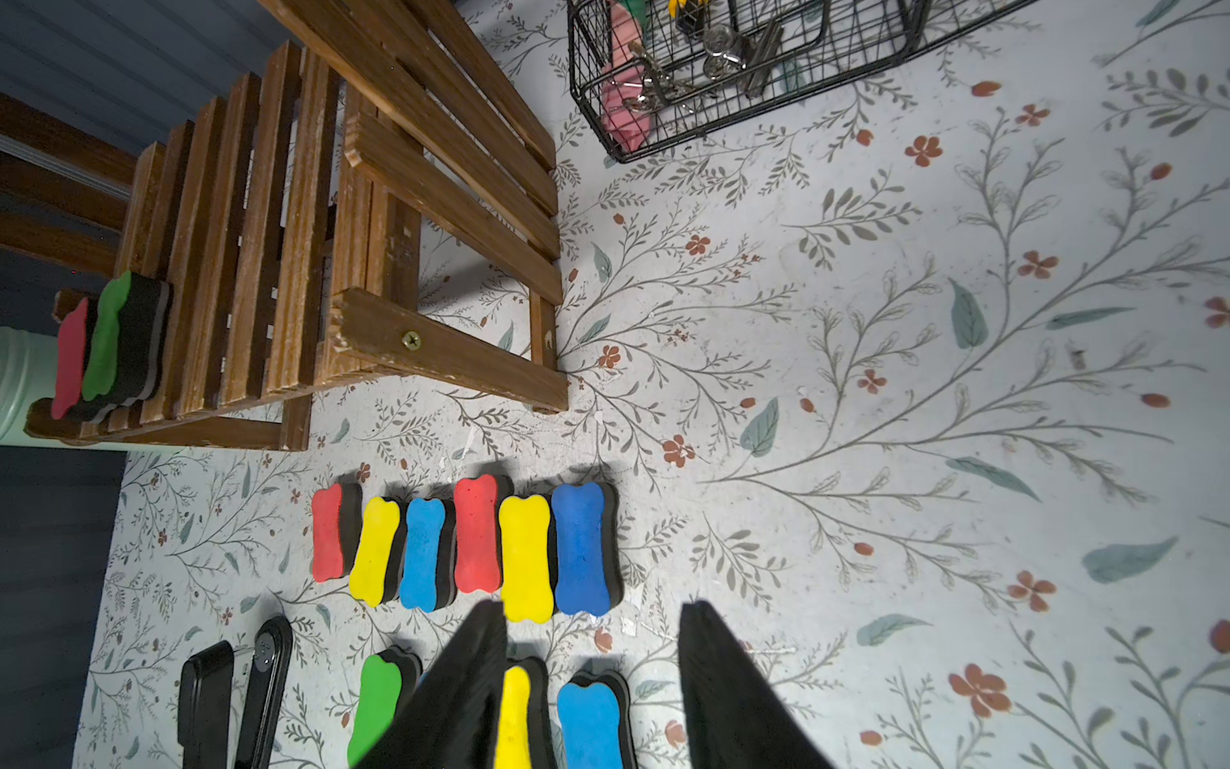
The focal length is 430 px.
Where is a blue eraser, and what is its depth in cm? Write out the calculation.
Position in the image: (587, 588)
Edges: (557, 550), (615, 548)
Span in the image = sqrt((615 - 557)**2 + (550 - 548)**2) = 58 px
Physical span ~ 3.5 cm
Depth = focal length * physical span / span in the image = 430 * 3.5 / 58 = 25.9 cm
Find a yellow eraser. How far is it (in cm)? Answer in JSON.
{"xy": [523, 514], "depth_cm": 28.2}
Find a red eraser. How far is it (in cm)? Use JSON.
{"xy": [335, 503], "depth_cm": 35.8}
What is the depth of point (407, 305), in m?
0.19
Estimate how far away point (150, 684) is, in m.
0.45
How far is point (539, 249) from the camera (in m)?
0.32
